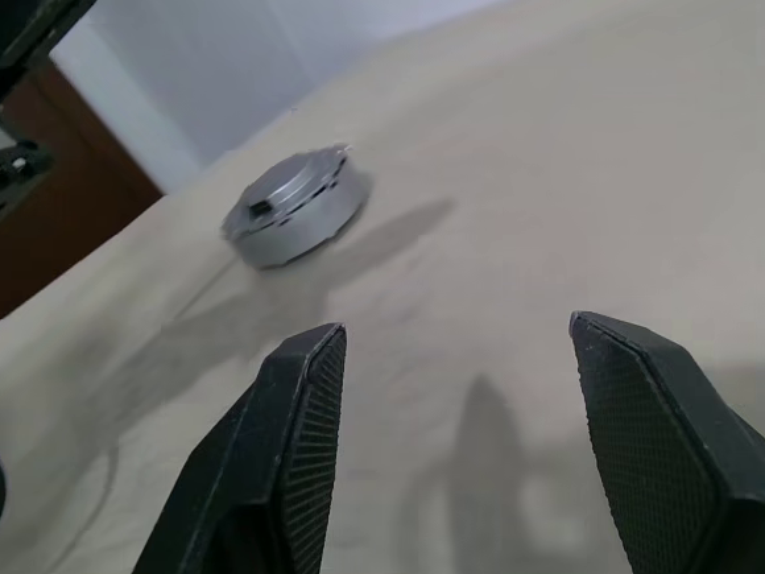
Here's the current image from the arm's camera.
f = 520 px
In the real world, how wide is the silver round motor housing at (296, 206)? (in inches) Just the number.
3.6
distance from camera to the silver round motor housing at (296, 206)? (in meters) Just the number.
0.301
